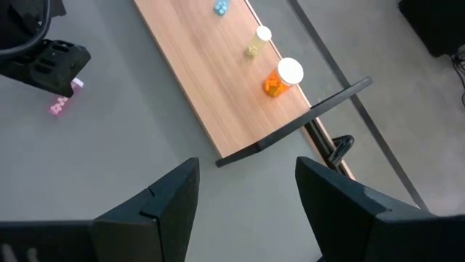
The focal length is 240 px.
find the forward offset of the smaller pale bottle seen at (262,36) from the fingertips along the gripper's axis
Something like 30.8 centimeters.
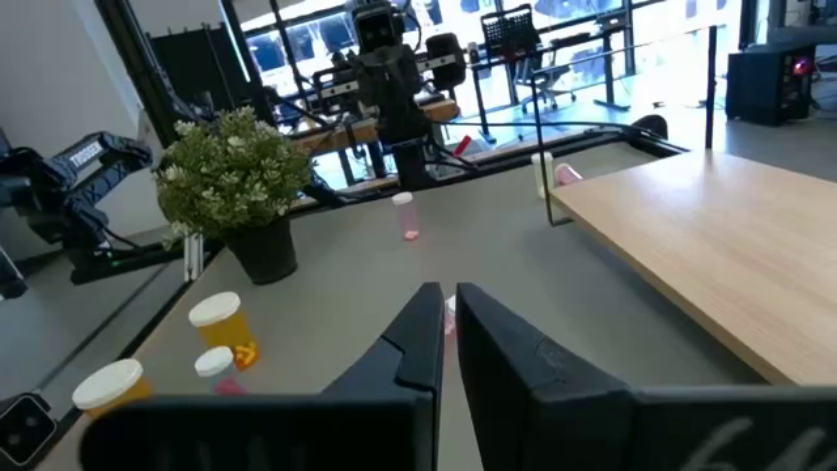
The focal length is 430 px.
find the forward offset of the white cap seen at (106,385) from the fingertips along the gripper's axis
Something like 17.6 centimeters.
